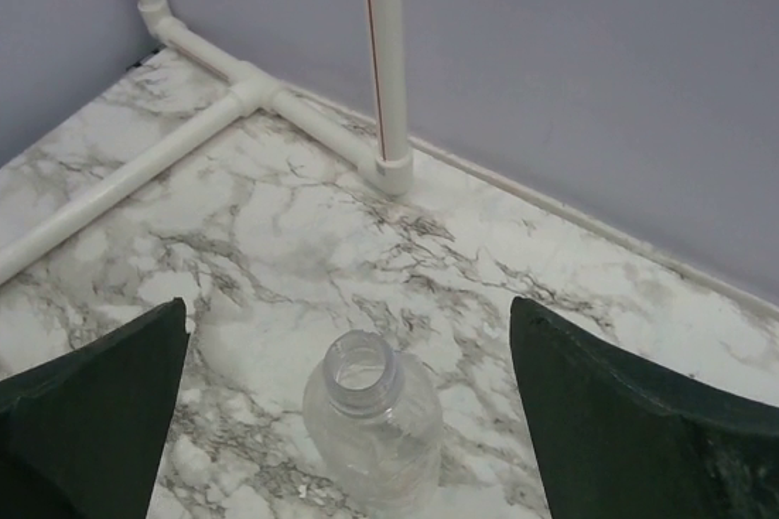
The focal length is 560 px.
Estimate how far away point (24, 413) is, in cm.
8.2
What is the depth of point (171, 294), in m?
0.471
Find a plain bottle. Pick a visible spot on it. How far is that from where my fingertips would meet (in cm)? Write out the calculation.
Where the fingertips would meet: pixel (345, 314), depth: about 14.9 cm
Plain bottle: pixel (371, 429), depth: about 22.4 cm
Ahead = object depth - fingertip depth = 22.4 - 14.9 = 7.5 cm
Right of the fingertips: about 0.7 cm
Down from the fingertips: about 5.6 cm
Total distance = sqrt(ahead^2 + right^2 + down^2) = sqrt(7.5^2 + 0.7^2 + 5.6^2) = 9.4 cm
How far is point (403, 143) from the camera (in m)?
0.458
